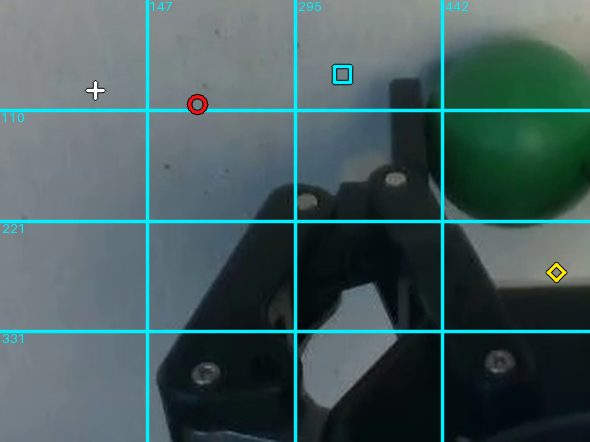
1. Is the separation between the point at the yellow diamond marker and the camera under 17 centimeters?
No
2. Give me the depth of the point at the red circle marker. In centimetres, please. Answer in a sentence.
The point at the red circle marker is at a depth of 27.2 centimeters.
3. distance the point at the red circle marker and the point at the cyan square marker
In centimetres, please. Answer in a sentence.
The distance of the point at the red circle marker from the point at the cyan square marker is about 3.7 centimeters.
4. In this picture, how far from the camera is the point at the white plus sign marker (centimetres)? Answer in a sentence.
In this image, the depth of the point at the white plus sign marker is roughly 27.0 centimeters.
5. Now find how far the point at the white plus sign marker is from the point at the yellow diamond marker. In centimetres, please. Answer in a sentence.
Between the point at the yellow diamond marker and the point at the white plus sign marker, the distance is 13.5 centimeters.
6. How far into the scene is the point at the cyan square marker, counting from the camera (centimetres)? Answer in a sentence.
The estimated depth of the point at the cyan square marker from the camera is 26.5 centimeters.
